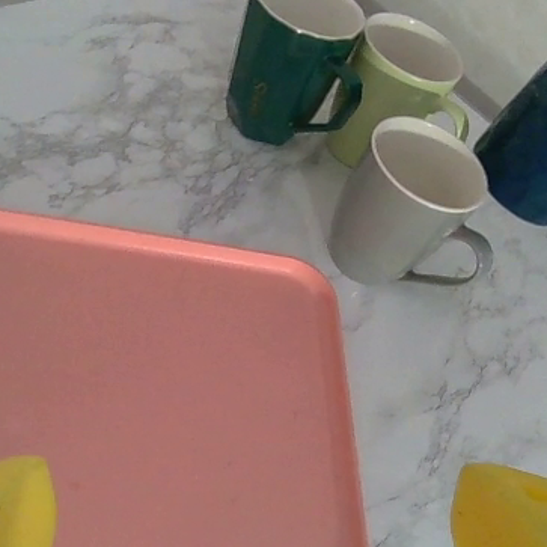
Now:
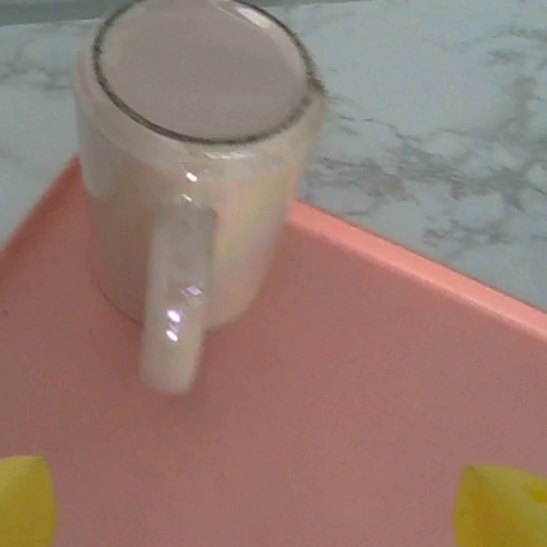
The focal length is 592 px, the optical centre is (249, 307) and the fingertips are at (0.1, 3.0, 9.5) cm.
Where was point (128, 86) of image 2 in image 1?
out of view
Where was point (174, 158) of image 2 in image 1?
out of view
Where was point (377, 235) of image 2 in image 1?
[1, 209]
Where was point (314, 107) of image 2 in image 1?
out of view
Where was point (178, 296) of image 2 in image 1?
out of view
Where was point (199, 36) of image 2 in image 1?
out of view
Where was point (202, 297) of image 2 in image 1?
out of view
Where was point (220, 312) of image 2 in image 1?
out of view
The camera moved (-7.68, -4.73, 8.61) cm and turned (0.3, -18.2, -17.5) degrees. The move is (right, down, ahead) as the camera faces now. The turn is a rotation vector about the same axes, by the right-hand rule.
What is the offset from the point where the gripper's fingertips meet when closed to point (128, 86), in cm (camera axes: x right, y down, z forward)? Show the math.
Same point in image 1: out of view, so can't triangulate
Depth: about 18.2 cm
Right of the camera = (x - centre x) * depth / focal length = (128 - 249) * 18.2 / 592 = -3.7 cm
Down from the camera = (y - centre y) * depth / focal length = (86 - 307) * 18.2 / 592 = -6.8 cm
Offset = (right, down, depth) - fingertips = (-3.7, -6.8, 18.2) - (0.1, 3.0, 9.5) = (-3.8, -9.8, 8.7) cm
Between the fingers? no
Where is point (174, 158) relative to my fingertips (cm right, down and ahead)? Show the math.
Same point in image 1: out of view, so can't triangulate
Depth: about 17.7 cm
Right of the camera = (x - centre x) * depth / focal length = (174 - 249) * 17.7 / 592 = -2.2 cm
Down from the camera = (y - centre y) * depth / focal length = (158 - 307) * 17.7 / 592 = -4.5 cm
Offset = (right, down, depth) - fingertips = (-2.2, -4.5, 17.7) - (0.1, 3.0, 9.5) = (-2.3, -7.5, 8.2) cm
Between the fingers? no
